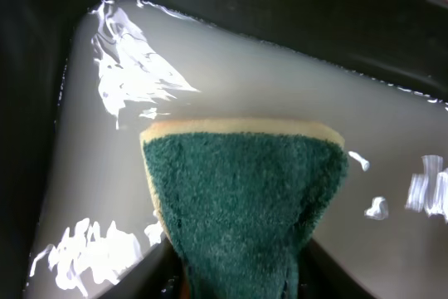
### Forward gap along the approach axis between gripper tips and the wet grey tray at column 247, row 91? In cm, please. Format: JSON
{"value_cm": 1.8}

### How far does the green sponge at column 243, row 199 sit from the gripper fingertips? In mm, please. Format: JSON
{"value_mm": 31}

